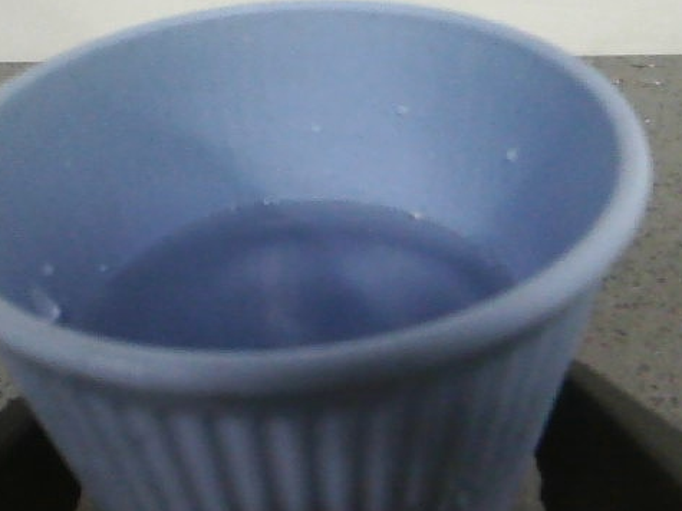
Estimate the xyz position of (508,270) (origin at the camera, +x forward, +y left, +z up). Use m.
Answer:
(0.106, -0.025, -0.002)

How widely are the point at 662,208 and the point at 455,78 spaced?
173 mm

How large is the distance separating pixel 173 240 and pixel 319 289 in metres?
0.026

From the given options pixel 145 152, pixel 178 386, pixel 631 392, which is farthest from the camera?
pixel 631 392

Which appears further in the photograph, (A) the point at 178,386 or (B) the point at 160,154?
(B) the point at 160,154

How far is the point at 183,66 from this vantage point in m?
0.110

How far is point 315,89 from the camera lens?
11.8cm

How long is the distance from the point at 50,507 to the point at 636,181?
8.8cm

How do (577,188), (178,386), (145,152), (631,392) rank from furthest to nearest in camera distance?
(631,392) → (145,152) → (577,188) → (178,386)

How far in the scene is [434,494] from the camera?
0.235 feet

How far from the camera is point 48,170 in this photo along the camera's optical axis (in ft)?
0.321

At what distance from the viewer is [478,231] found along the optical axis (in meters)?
0.112

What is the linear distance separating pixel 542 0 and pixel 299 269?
0.263 m

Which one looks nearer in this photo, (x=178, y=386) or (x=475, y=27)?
(x=178, y=386)

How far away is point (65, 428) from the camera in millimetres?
69

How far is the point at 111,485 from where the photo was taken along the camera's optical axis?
0.238ft

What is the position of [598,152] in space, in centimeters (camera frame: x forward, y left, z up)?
(8.5, -3.1, 1.2)

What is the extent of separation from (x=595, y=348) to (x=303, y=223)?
0.381 ft

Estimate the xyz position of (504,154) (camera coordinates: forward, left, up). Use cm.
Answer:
(10.5, -2.4, 1.5)

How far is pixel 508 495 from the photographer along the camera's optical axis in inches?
3.48

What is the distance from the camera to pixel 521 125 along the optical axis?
0.101 m

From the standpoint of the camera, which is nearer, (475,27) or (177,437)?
(177,437)

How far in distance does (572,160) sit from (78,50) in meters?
0.072
